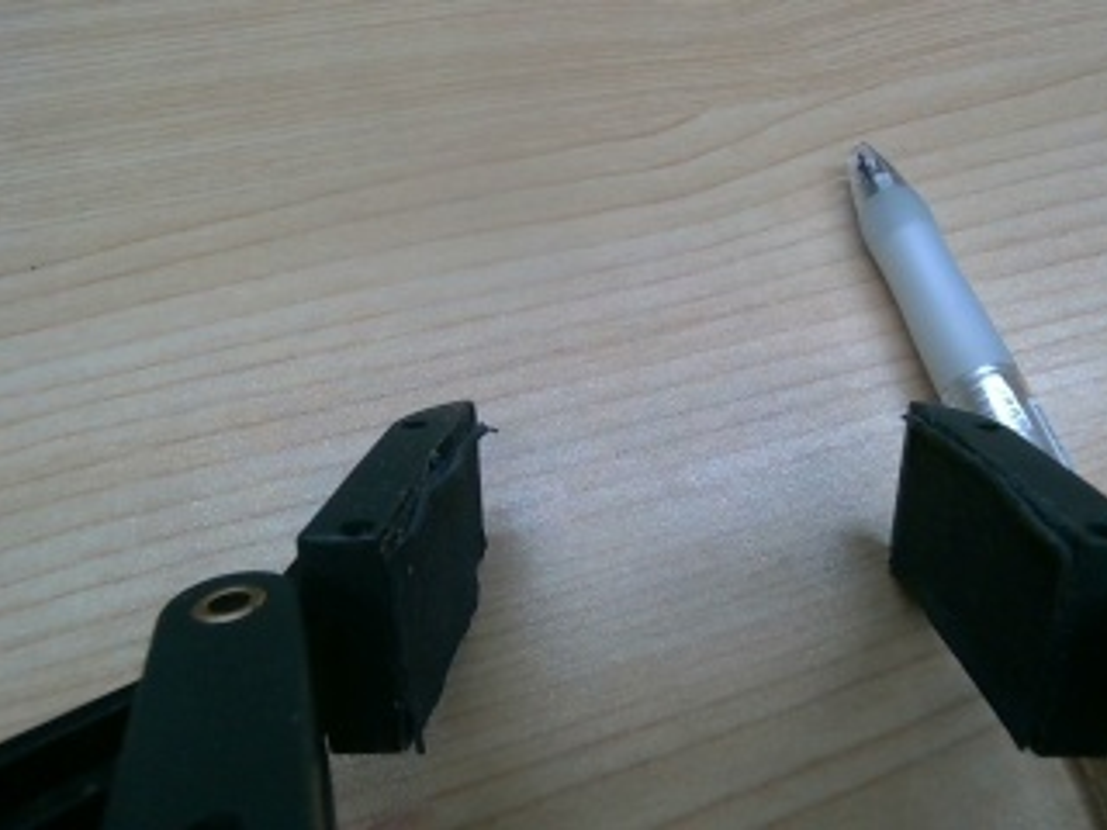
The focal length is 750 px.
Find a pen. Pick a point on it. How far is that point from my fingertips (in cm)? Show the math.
Where the fingertips would meet: pixel (680, 465), depth ≈ 11.4 cm
Pen: pixel (939, 295), depth ≈ 11.8 cm
Ahead = object depth - fingertip depth = 11.8 - 11.4 = 0.4 cm
Right of the fingertips ≈ 4.2 cm
Down from the fingertips ≈ -2.6 cm
Straight-line distance = √(ahead² + right² + down²) = √(0.4² + 4.2² + (-2.6)²) = 5.0 cm
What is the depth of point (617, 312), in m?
0.128
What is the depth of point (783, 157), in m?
0.147
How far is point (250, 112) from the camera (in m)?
0.154
